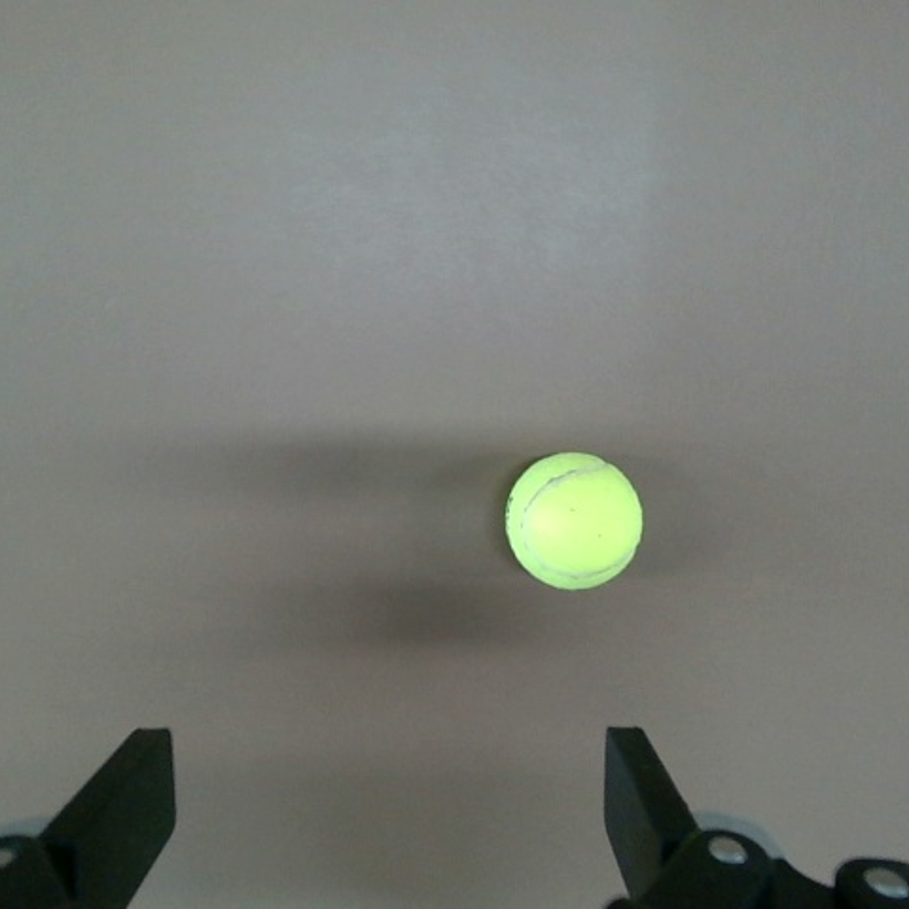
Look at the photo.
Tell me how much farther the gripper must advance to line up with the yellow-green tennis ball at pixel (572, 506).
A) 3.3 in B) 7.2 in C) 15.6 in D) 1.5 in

B

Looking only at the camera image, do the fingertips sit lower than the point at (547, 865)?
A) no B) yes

A

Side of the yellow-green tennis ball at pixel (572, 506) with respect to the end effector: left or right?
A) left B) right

B

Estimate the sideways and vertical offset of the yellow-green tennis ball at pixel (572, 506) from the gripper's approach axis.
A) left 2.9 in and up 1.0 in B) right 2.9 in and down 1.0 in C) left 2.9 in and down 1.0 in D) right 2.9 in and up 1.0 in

D

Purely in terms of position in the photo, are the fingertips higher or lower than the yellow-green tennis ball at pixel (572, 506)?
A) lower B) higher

A

